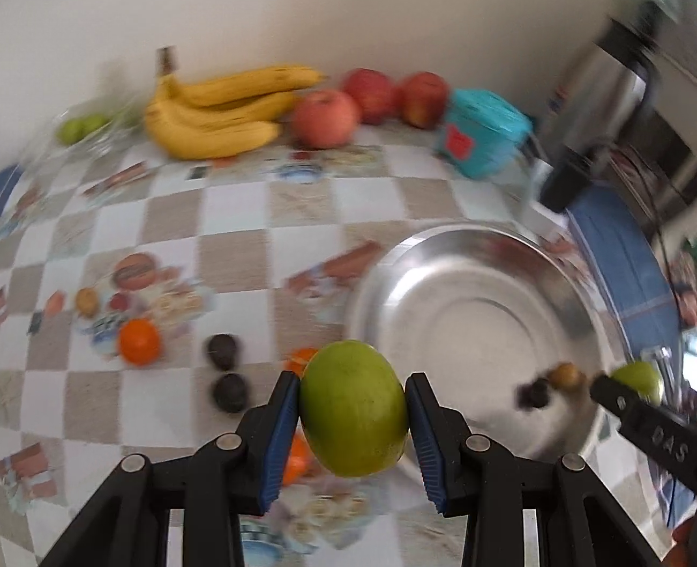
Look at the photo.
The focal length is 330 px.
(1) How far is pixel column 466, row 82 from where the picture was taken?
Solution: 43.7 cm.
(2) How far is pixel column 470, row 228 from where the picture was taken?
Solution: 28.0 cm.
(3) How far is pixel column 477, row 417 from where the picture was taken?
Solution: 22.9 cm.
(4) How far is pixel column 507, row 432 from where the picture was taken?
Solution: 22.3 cm.
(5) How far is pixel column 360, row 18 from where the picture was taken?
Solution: 34.1 cm.
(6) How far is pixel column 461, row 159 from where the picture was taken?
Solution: 35.6 cm.
